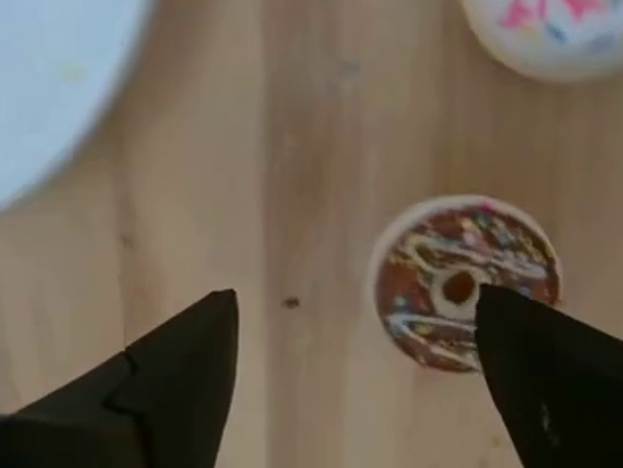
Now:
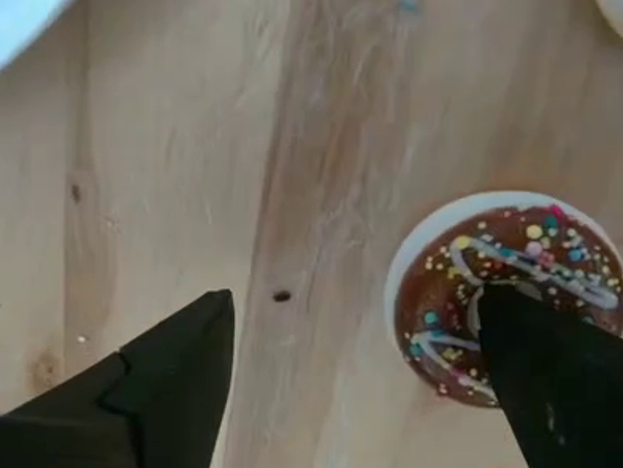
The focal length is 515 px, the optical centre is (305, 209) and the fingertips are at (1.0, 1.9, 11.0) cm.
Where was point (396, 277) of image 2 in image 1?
[373, 273]
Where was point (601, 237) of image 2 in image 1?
[526, 222]
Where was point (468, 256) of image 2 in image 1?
[420, 249]
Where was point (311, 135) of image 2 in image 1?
[294, 172]
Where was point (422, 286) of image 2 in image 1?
[390, 277]
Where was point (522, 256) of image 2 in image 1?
[461, 245]
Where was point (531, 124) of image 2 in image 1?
[459, 142]
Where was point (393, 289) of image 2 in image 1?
[372, 284]
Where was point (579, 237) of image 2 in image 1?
[505, 225]
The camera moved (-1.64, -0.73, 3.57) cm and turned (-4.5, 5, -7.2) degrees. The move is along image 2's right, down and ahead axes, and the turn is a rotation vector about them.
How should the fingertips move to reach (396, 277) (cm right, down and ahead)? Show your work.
Same point in image 1: (373, 273)
Lens distortion: small
With the camera's turn undone = (373, 273) rotated by (4.5, -5, 7.2) degrees = (322, 237)
Parallax in x = 322 − 396 = -74 px
Pixels from centre = 322 − 305 = 17 px
Depth = (focal length × move right − pixels from centre × move ahead) / parallax = (515 × (-1.64) − 17 × 3.57) / (-74) = (-844.6 − 60.69) / (-74) = -905.29 / (-74) = 12.2 cm
Right of the camera = (x − centre x) × depth / focal length = (396 − 305) × 12.2 / 515 = 2.2 cm
Down from the camera = (y − centre y) × depth / focal length = (277 − 209) × 12.2 / 515 = 1.6 cm
From the fingertips = (right, down, depth) − fingertips = (2.2, 1.6, 12.2) − (1.0, 1.9, 11.0) = (1.2, -0.3, 1.2) cm
Between the fingers? maybe
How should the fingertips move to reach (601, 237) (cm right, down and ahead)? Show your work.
Same point in image 1: (526, 222)
Lens distortion: small
With the camera's turn undone = (526, 222) rotated by (4.5, -5, 7.2) degrees = (474, 206)
Parallax in x = 474 − 601 = -127 px
Pixels from centre = 474 − 305 = 169 px
Depth = (focal length × move right − pixels from centre × move ahead) / parallax = (515 × (-1.64) − 169 × 3.57) / (-127) = (-844.6 − 603.33) / (-127) = -1447.93 / (-127) = 11.4 cm
Right of the camera = (x − centre x) × depth / focal length = (601 − 305) × 11.4 / 515 = 6.6 cm
Down from the camera = (y − centre y) × depth / focal length = (237 − 209) × 11.4 / 515 = 0.6 cm
From the fingertips = (right, down, depth) − fingertips = (6.6, 0.6, 11.4) − (1.0, 1.9, 11.0) = (5.6, -1.3, 0.4) cm
Between the fingers? no
